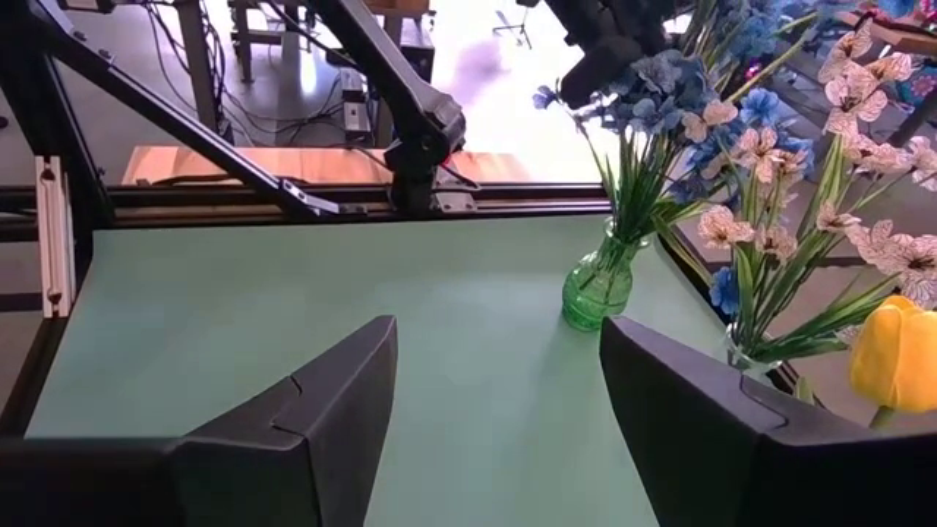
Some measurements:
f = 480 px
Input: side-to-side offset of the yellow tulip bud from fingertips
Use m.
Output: 0.154 m to the right.
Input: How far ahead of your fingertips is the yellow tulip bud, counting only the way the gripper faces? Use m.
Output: 0.059 m.
